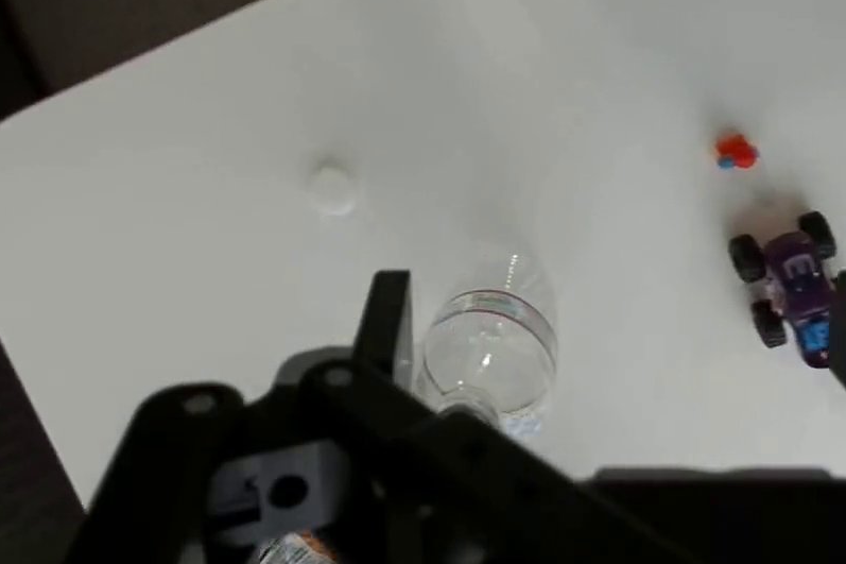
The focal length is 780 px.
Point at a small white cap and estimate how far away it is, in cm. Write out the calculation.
Pixel: (333, 189)
Edge pixels: (322, 158), (343, 216)
Size in pixels = sqrt((343 - 322)^2 + (216 - 158)^2) = 62 px
Physical size ≈ 3.7 cm
Depth = focal length * physical size / size in pixels = 780 * 3.7 / 62 = 46.5 cm
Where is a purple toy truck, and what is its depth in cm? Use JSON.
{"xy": [796, 282], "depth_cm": 41.0}
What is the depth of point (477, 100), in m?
0.457
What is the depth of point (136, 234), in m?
0.495
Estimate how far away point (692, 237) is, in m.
0.455
